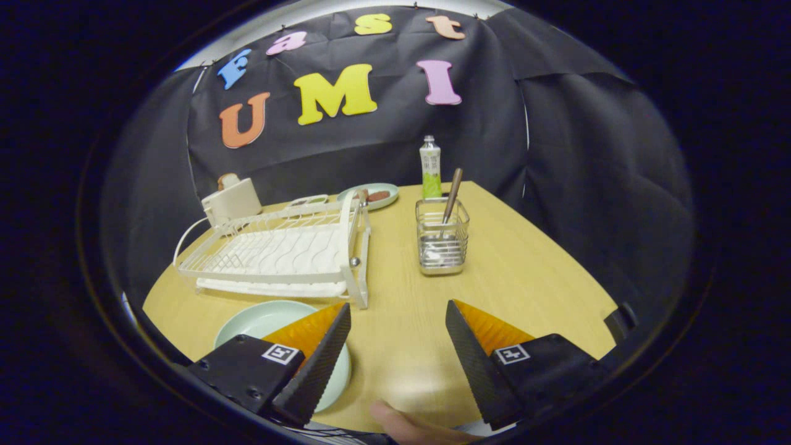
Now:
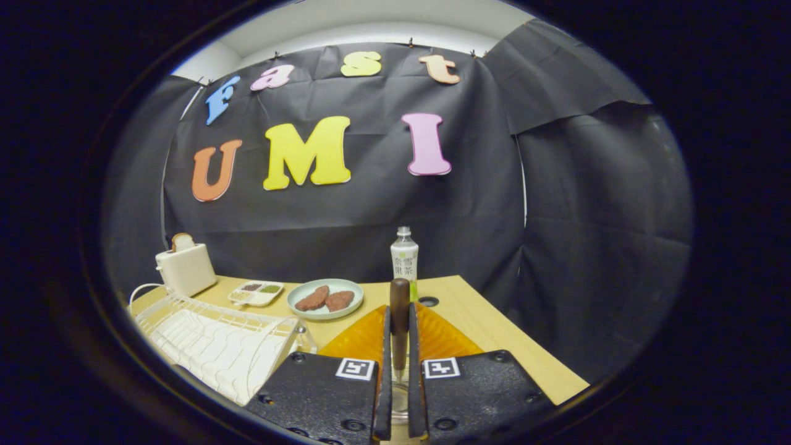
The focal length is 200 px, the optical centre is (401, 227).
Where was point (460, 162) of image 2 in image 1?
[469, 97]
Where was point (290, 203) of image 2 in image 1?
[324, 133]
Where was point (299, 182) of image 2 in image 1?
[332, 114]
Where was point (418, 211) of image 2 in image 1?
[436, 132]
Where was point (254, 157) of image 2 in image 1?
[285, 102]
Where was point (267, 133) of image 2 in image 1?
[295, 82]
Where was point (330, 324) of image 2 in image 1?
[375, 213]
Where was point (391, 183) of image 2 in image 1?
[412, 110]
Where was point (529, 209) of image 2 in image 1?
[531, 138]
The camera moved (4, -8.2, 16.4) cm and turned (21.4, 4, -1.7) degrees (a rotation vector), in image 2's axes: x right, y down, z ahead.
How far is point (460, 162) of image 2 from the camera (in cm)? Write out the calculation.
Match in image 1: (469, 97)
Lens distortion: too large to triangulate
Estimated depth ~ 66.6 cm
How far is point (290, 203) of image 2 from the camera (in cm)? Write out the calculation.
Match in image 1: (324, 133)
Lens distortion: too large to triangulate
Estimated depth ~ 62.5 cm
